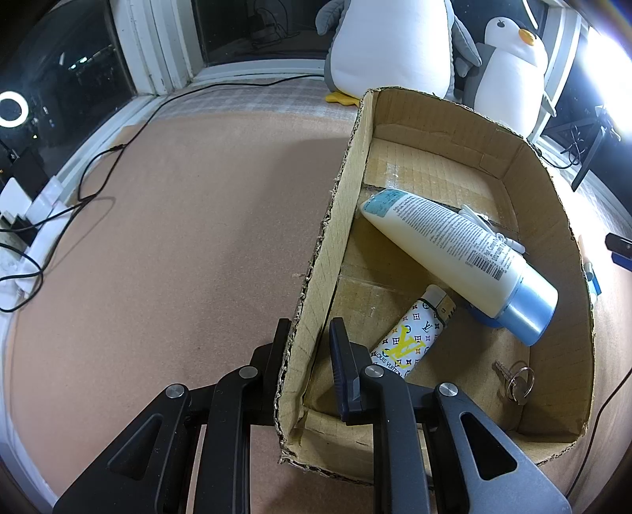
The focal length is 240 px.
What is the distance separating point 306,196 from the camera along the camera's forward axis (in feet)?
0.603

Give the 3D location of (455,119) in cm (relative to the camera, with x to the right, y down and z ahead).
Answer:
(13.7, -13.7, 17.3)

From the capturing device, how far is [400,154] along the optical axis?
203 mm

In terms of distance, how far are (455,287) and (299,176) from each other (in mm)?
147

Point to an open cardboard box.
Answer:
[553, 222]

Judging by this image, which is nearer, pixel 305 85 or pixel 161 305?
pixel 161 305

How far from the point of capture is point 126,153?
242mm

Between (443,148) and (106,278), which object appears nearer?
(106,278)

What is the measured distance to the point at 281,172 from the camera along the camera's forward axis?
199 mm

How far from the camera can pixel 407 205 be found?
14.3cm

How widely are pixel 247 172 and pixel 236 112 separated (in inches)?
5.56

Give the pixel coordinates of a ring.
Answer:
[516, 380]

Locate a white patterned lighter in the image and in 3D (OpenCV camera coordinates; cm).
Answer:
(411, 336), at (5.2, 3.8, 11.5)

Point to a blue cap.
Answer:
(484, 318)

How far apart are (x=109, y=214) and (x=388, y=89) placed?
0.303 meters

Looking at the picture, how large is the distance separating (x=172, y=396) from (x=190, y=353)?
7.3 cm

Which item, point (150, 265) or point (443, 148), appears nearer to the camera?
point (150, 265)

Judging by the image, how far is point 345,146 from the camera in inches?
8.52

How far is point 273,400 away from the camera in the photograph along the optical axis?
68mm

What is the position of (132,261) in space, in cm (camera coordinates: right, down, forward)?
(-14.6, -0.1, 15.9)

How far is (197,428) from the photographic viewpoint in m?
0.062
